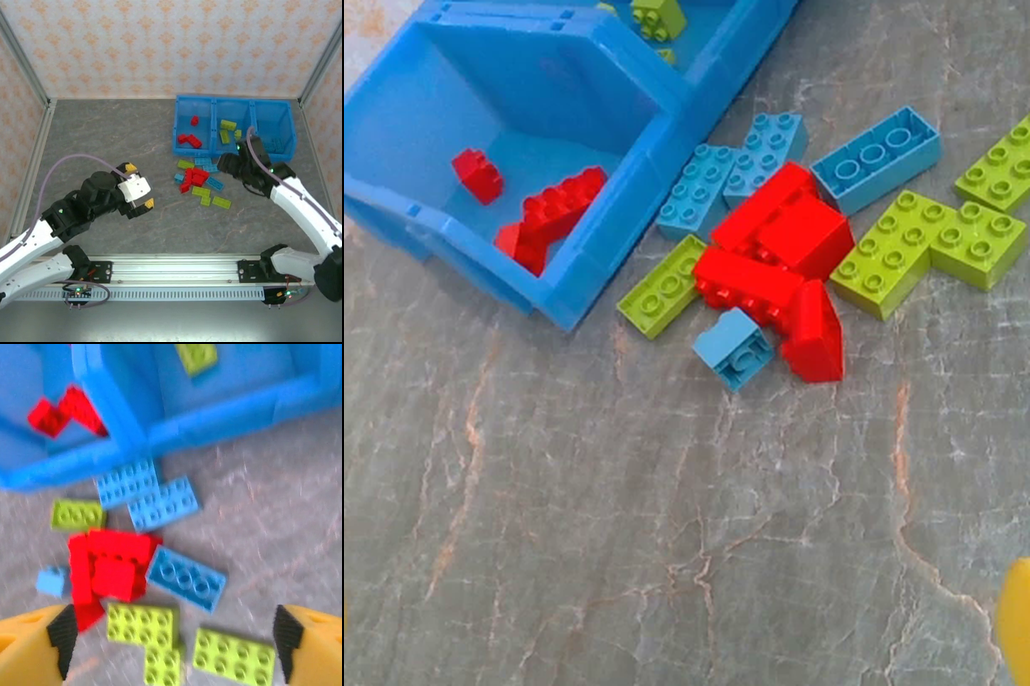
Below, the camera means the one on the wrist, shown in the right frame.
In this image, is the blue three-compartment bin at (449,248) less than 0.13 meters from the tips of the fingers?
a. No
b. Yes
a
